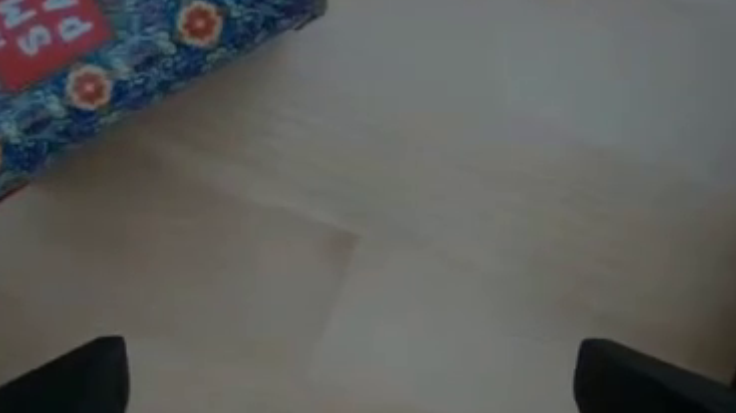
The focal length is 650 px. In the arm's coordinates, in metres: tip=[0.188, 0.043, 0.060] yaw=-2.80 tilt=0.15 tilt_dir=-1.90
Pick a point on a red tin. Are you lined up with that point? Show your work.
Red tin: at (49, 9)
Spot straight below the gripper: (306, 260)
Gap right in the picture: about -0.050 m
Gap up in the picture: about 0.058 m
Picture right, in the arm's axes = (cos(yaw), sin(yaw)) = (cos(-2.80), sin(-2.80)) = (-0.942, -0.335)
Picture up, in the arm's axes = (-sin(yaw), cos(yaw)) = (0.335, -0.942)
Move = gap right * picture right + gap up * picture up = -0.050 * (-0.942, -0.335) + 0.058 * (0.335, -0.942) = (0.067, -0.038) m
Target = tip + move = (0.188, 0.043) + (0.067, -0.038) = (0.255, 0.005) m
Length of the move = sqrt(0.067^2 + (-0.038)^2) = 0.077 m
Lined up (within 0.02 m)? 0.077 >= 0.02, so no
